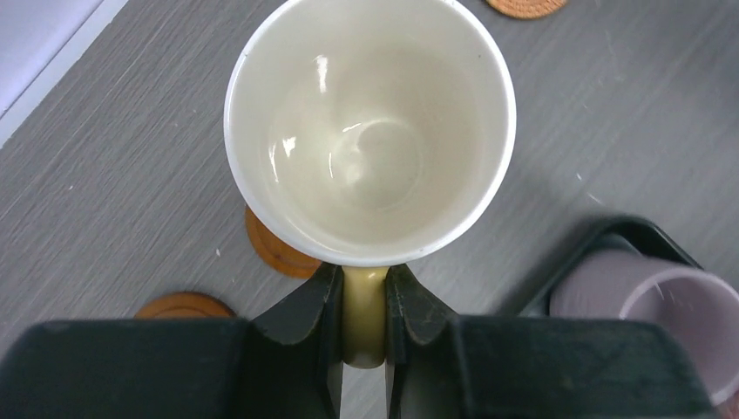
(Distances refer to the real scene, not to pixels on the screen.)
Operator: Give me the direct distance from the spot at <604, 137> to the spot at <424, 20>. Tell me briefly.
Robot: They're about 30.1 centimetres apart.
Operator: When you look at this picture and think about how far things are from the camera, which would you say is nearer, the spot at <708, 279> or the spot at <424, 20>? Tell me briefly.
Robot: That's the spot at <424, 20>.
Operator: Depth check: is the spot at <604, 137> in front of the spot at <301, 236> from the camera's point of view? Yes or no?
Robot: no
Operator: Guess how far the spot at <336, 317> is from the lens. Tell me briefly.
Robot: Its depth is about 9.4 centimetres.
Operator: Find the depth of the spot at <269, 278>. Tell me briefly.
Robot: Roughly 33.4 centimetres.
Operator: I'd like the distance from the camera to the spot at <89, 67>. Tell me briefly.
Robot: It's 33.8 centimetres away.
Operator: Using depth, how far is the spot at <301, 236> from the spot at <269, 278>? Tell me briefly.
Robot: They're about 24.8 centimetres apart.
Operator: Estimate, in the real 3D scene, the distance from the spot at <336, 317> to the spot at <708, 279>. Tell me briefly.
Robot: About 27.9 centimetres apart.
